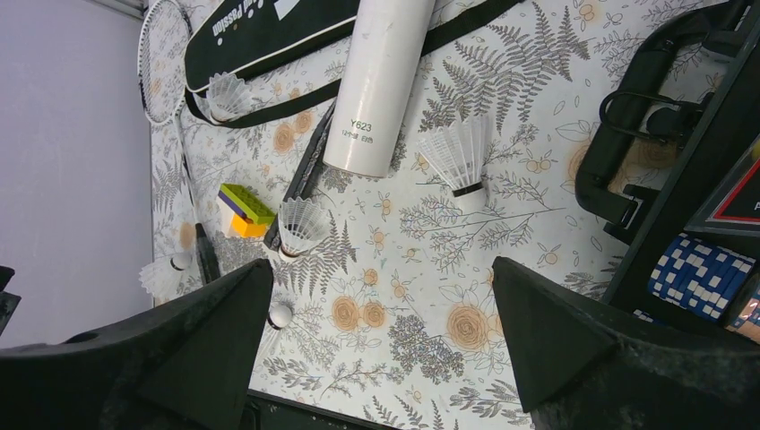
If someone looked at this image through the back of the sheet, on which side of the thin black strap seen at column 470, row 22 would they see the shuttlecock seen at column 302, row 217, right or left?
A: left
B: right
-> B
After mirroring the image left-to-right, which would appear higher, the shuttlecock seen at column 302, row 217 or the thin black strap seen at column 470, row 22?
A: the thin black strap
B: the shuttlecock
-> A
Could a small leftward step, from the camera's view, help line the gripper up with the thin black strap seen at column 470, row 22?
A: no
B: yes
-> A
